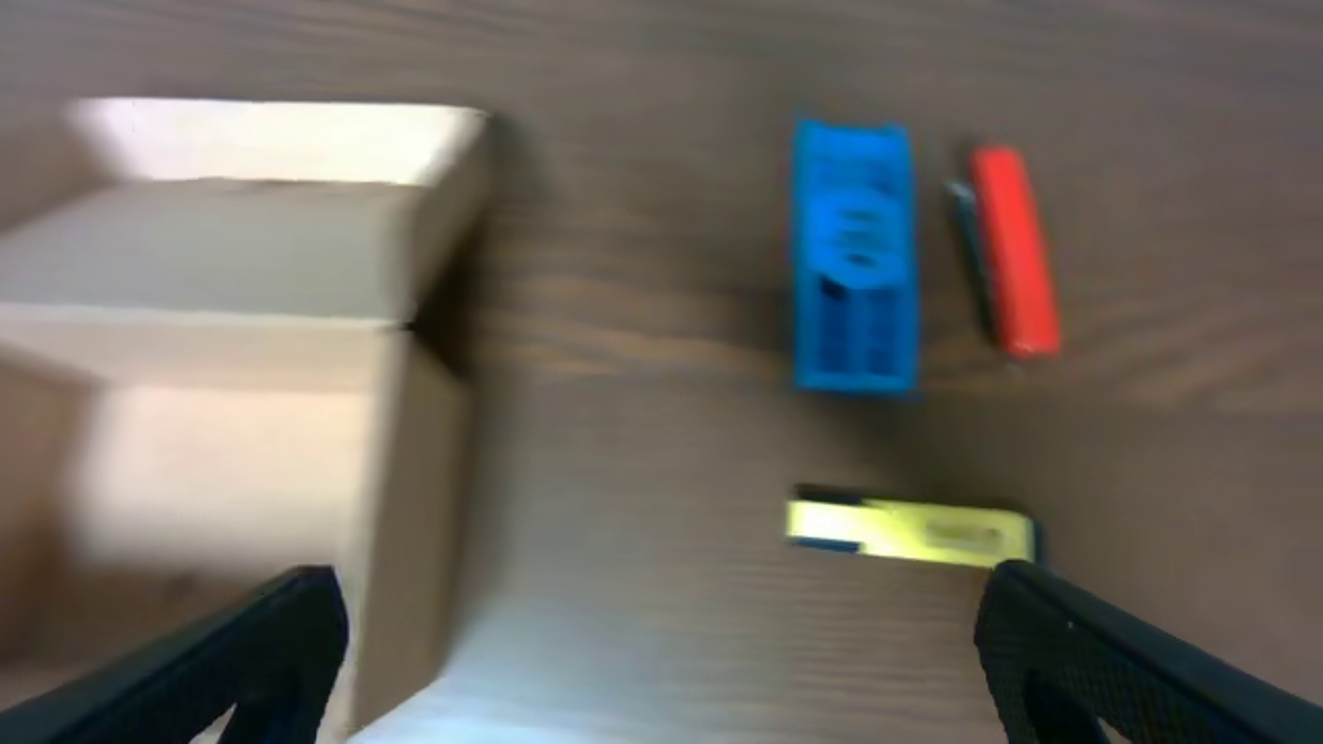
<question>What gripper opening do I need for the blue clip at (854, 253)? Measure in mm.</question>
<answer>58 mm</answer>
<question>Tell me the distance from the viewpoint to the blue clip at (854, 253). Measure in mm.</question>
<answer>324 mm</answer>
